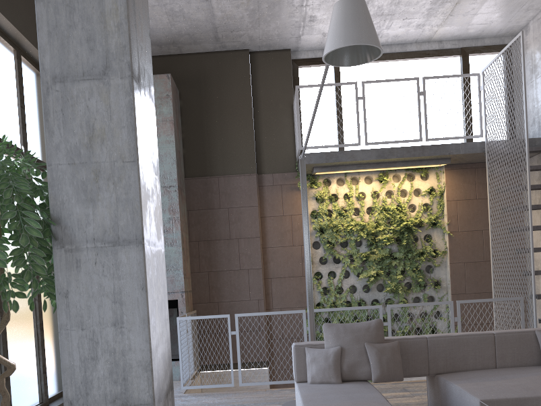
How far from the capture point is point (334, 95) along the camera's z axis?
10136 mm

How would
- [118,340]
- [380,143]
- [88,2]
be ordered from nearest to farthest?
[118,340]
[88,2]
[380,143]

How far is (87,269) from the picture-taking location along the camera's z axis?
2.56 metres

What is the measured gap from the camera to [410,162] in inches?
363

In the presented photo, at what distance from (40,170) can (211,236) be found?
670cm

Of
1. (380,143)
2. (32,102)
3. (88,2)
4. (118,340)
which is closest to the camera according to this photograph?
(118,340)

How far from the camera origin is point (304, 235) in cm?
644

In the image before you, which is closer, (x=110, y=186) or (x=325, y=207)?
(x=110, y=186)

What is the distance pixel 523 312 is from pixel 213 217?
15.7 ft

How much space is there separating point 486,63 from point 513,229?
3.37m

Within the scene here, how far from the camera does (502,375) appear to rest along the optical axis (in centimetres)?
499

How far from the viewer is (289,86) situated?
394 inches

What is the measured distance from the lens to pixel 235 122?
9794 mm

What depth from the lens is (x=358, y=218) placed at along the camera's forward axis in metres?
9.84

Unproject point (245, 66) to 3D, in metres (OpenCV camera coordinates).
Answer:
(-0.40, -2.14, 9.91)

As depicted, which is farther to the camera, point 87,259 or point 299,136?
point 299,136

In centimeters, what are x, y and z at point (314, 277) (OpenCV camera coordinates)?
(74, 122, 972)

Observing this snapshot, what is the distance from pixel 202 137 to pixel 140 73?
6.95 m

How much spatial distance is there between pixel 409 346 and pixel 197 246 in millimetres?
4864

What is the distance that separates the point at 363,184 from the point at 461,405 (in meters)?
5.64

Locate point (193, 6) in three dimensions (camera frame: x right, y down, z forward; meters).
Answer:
(-1.03, -2.59, 8.39)

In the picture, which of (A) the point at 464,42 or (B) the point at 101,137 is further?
(A) the point at 464,42

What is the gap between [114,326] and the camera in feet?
8.29
